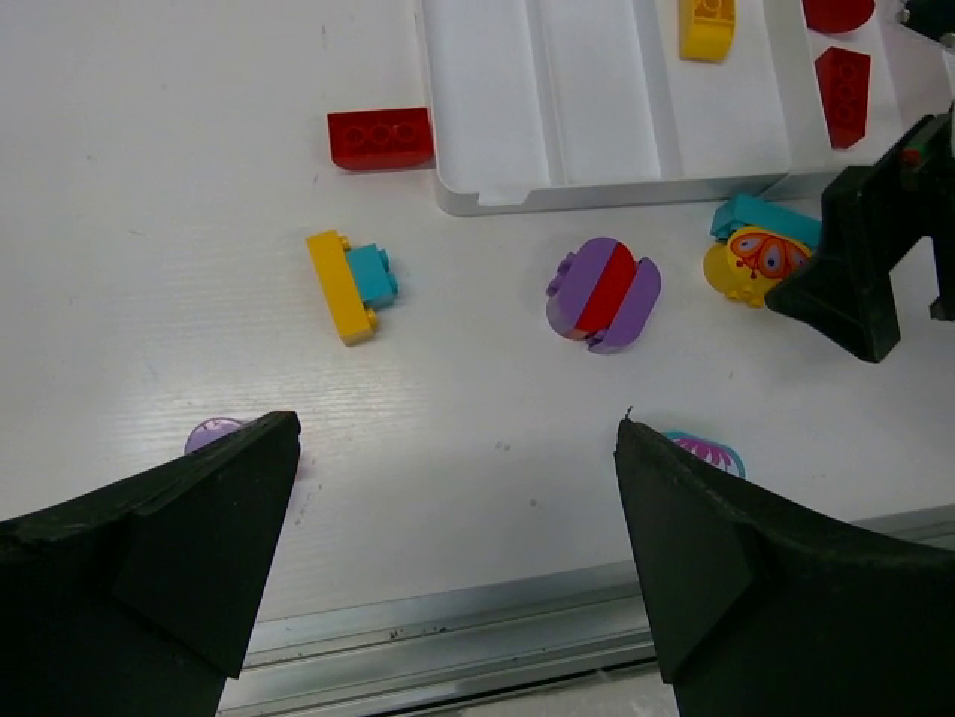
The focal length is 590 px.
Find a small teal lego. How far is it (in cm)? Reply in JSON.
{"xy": [369, 265], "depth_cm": 34.7}
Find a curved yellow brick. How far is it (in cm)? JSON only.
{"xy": [708, 21], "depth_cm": 40.3}
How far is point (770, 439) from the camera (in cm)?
39.6
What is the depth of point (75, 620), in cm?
6.9
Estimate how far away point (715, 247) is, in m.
0.401
